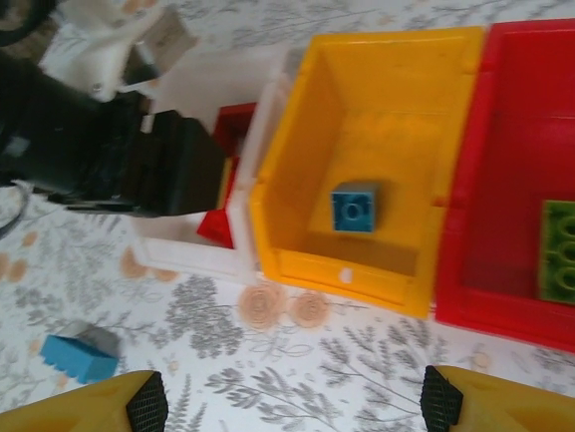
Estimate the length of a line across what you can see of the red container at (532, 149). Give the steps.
Actual span ~ 18.3 cm
Endpoints: (520, 22), (520, 338)
Span in the image = 338 - 22 = 316 px
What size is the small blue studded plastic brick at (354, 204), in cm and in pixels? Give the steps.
Actual span ~ 3.8 cm
Endpoints: (354, 182), (354, 231)
Span in the image = 231 - 182 = 49 px
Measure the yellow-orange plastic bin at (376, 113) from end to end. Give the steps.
Actual span ~ 18.0 cm
Endpoints: (332, 292), (384, 33)
Span in the image = sqrt((384 - 332)**2 + (292 - 33)**2) = 264 px
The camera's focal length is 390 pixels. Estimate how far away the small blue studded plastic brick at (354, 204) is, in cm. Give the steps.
Distance = focal length * actual span / span in the image = 390 * 3.8 / 49 = 30.2 cm
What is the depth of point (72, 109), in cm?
19.0
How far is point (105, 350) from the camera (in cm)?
35.6
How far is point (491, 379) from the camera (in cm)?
8.1
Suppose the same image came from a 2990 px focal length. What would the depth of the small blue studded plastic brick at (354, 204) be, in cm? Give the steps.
Distance = focal length * actual span / span in the image = 2990 * 3.8 / 49 = 231.9 cm
